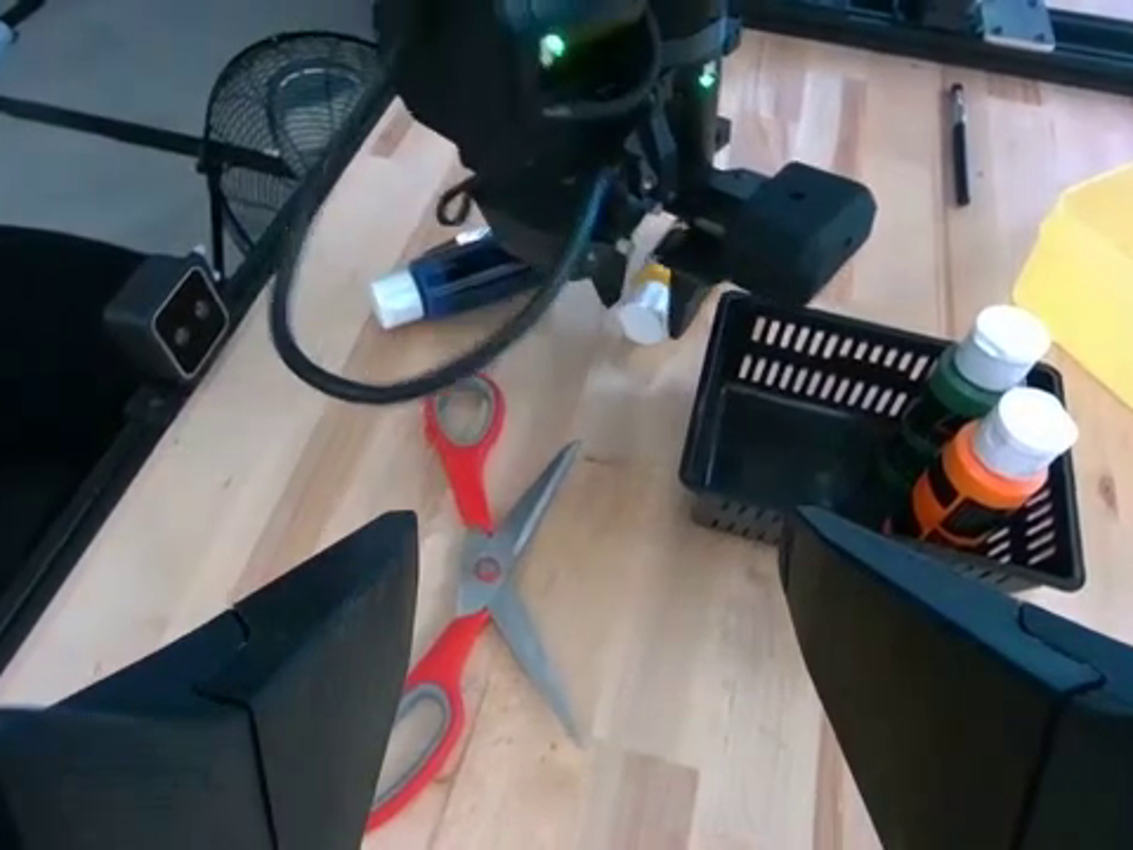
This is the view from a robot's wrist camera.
What's the physical length of the orange bottle?
7.5 cm, roughly.
how wide the orange bottle is?
About 3.3 cm, judging by the image.
From this photo, how wide is the white cap at <1030, 433>?
About 3.3 cm, judging by the image.
distance camera the white cap at <1030, 433>
About 26.2 cm from the camera.
